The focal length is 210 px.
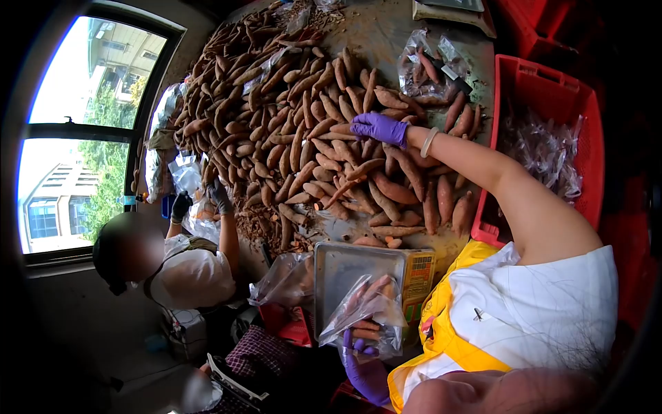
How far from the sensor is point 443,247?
54.8 cm

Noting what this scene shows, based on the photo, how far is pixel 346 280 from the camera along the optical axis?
22.16 inches

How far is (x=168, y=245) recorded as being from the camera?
1.973 feet

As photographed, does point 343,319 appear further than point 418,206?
No

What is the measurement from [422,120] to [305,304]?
2.407 ft

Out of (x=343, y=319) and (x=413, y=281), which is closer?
(x=343, y=319)

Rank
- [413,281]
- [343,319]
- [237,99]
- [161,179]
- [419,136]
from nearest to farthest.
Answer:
[419,136] → [343,319] → [413,281] → [237,99] → [161,179]

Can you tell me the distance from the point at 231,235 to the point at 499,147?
1020mm

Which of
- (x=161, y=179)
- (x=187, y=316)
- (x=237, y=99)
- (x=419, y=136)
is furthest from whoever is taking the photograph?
(x=187, y=316)

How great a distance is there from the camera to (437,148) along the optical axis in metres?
0.369

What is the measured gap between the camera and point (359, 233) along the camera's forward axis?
64.3 centimetres

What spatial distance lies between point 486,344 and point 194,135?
1.118 meters

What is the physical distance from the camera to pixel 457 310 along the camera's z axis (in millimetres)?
211

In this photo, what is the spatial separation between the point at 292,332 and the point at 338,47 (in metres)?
1.995

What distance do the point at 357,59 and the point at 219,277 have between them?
0.882 meters

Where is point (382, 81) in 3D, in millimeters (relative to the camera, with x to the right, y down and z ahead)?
(132, -412, 600)

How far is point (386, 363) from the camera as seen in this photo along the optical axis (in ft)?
1.249

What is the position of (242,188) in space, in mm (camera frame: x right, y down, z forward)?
(-413, -78, 807)

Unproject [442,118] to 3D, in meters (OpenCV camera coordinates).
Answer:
(0.288, -0.255, 0.527)

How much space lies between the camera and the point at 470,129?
0.488 meters

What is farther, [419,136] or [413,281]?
[413,281]

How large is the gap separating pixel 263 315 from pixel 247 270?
2.955 ft

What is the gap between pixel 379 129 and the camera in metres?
0.412
